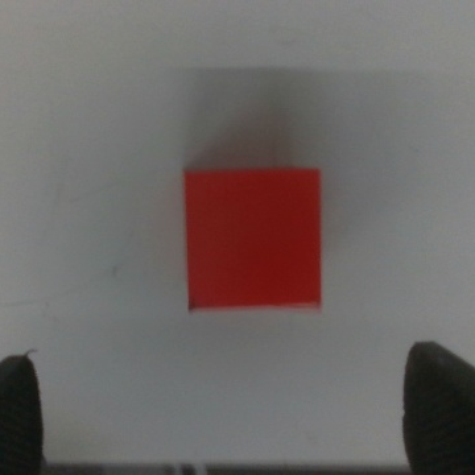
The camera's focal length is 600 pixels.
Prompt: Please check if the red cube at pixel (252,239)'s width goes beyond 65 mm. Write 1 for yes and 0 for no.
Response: 0

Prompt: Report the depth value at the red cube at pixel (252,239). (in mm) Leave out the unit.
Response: 202

